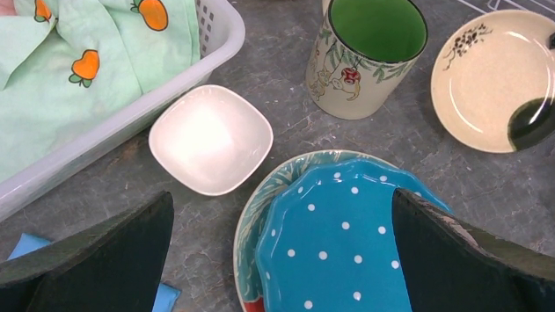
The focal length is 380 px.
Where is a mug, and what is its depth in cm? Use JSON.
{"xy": [371, 39], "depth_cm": 43.2}
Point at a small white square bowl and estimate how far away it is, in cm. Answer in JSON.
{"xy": [210, 137], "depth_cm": 38.8}
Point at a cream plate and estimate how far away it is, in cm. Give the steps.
Pixel: (506, 86)
Opposite edges: (464, 26), (546, 137)
Size in pixels = √((546 - 464)² + (137 - 26)²) = 138 px
True size ≈ 14.9 cm
Distance = focal length × true size / size in pixels = 380 × 14.9 / 138 = 41.0 cm
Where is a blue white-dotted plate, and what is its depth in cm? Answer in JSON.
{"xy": [338, 308], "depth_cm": 33.1}
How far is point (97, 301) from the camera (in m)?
0.088
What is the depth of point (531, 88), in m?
0.412
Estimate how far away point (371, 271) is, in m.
0.348
